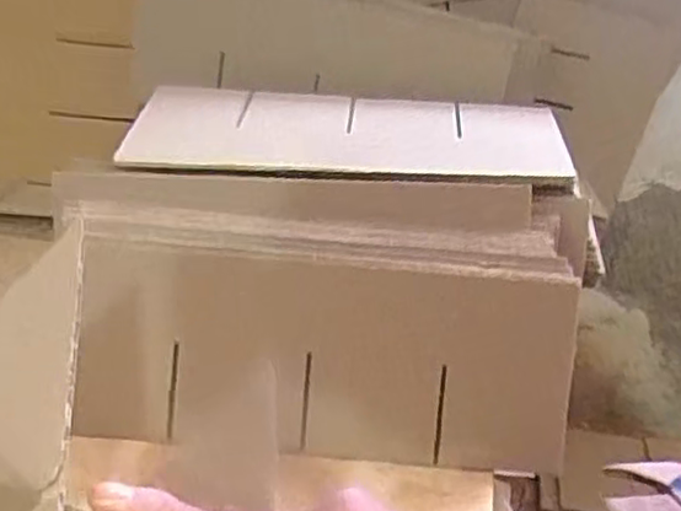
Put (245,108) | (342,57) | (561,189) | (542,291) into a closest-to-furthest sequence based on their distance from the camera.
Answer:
1. (542,291)
2. (561,189)
3. (245,108)
4. (342,57)

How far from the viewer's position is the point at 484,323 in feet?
1.764

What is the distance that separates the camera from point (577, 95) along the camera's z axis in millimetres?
838

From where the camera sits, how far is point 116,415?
0.565 m

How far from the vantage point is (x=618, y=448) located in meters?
1.065

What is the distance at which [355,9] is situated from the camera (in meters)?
0.770

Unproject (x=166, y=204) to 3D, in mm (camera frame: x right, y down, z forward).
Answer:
(-126, -38, 592)

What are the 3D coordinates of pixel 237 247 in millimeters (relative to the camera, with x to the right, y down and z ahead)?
(-69, -6, 550)

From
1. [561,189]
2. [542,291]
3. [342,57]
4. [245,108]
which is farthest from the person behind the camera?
[342,57]

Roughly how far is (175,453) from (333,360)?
12.7 centimetres

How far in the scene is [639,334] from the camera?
1.015 meters

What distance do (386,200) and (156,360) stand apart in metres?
0.194

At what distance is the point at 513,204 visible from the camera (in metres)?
0.583

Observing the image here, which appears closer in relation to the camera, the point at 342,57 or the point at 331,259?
the point at 331,259

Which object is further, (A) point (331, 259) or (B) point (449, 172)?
(B) point (449, 172)

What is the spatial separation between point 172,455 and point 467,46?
1.629ft

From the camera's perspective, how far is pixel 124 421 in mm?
568

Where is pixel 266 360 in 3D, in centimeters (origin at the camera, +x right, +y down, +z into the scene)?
(-5.0, 7.1, 55.6)

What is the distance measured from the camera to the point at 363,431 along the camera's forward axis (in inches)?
21.87

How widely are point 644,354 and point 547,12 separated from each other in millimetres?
476

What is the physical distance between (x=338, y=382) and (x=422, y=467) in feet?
0.265

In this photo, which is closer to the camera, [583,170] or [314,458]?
[314,458]

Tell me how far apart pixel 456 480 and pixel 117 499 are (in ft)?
1.080
